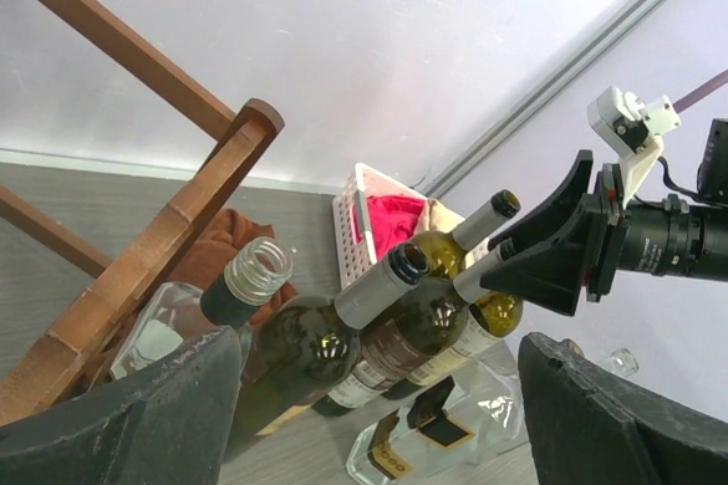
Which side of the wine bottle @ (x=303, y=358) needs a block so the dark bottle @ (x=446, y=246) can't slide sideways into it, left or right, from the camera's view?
Right

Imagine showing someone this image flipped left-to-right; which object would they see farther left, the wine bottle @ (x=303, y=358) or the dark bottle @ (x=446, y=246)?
The dark bottle

